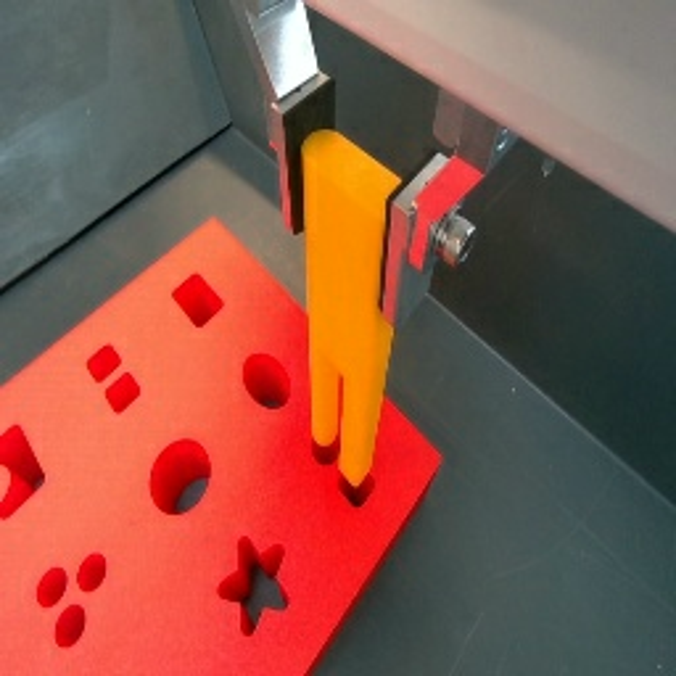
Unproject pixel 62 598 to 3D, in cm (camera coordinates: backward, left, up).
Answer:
(-21.3, 14.0, -10.2)

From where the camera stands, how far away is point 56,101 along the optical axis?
38.4 cm

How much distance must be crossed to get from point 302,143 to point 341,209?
2.3 centimetres

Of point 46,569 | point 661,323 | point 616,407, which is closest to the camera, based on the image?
point 46,569

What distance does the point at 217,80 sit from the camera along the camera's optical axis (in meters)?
0.46

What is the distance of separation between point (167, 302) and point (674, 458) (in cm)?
36.5

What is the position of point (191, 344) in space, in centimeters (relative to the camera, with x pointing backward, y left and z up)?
(-28.4, 9.6, -0.4)

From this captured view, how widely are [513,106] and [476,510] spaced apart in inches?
10.11

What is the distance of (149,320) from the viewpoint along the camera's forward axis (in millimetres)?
292

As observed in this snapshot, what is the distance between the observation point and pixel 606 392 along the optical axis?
11.67 inches

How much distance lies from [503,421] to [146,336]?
0.27m

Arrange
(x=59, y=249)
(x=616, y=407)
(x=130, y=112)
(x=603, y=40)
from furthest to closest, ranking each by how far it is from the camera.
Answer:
(x=130, y=112) > (x=59, y=249) > (x=616, y=407) > (x=603, y=40)

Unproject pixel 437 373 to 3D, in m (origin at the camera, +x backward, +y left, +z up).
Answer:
(-0.337, -0.087, -0.022)

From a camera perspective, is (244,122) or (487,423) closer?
(487,423)

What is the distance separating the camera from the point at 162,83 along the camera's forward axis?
0.43m

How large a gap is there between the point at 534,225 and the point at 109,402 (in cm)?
30.1

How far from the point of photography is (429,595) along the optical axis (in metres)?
0.26

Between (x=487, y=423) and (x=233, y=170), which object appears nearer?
(x=487, y=423)

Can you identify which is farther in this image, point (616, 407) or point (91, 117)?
point (91, 117)

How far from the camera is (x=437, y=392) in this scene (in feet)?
1.08

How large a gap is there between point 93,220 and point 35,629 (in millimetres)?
288

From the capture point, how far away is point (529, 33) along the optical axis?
0.07 meters

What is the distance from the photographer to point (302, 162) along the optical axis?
0.455 feet
